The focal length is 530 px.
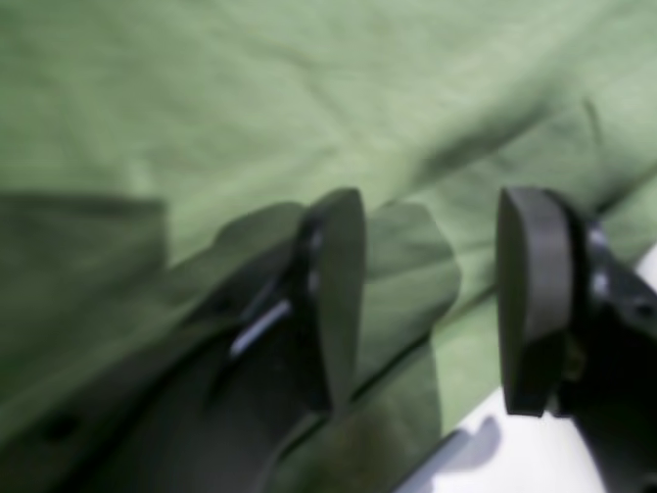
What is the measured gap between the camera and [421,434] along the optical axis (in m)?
0.152

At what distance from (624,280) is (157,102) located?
0.126 m

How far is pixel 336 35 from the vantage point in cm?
16.5

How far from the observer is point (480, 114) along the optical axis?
0.550 ft

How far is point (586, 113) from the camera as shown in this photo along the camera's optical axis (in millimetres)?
175

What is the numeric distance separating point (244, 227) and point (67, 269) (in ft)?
0.139

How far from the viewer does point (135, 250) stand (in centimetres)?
14.9

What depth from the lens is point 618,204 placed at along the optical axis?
175 mm

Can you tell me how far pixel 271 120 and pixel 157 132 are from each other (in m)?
0.029

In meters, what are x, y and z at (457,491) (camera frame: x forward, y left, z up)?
(0.151, -0.038, -0.073)

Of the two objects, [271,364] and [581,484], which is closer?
[271,364]

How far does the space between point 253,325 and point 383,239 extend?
8.1 centimetres

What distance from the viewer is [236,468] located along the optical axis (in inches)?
3.22

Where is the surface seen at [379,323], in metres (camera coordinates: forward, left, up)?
(0.153, -0.015, -0.022)

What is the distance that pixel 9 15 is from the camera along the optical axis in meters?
0.153

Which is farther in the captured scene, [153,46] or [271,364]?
[153,46]

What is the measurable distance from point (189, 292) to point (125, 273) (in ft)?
0.051

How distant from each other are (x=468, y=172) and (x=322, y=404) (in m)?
0.098

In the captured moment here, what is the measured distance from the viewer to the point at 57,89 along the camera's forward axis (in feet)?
0.499

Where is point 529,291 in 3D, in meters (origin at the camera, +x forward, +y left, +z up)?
(0.083, -0.033, -0.007)
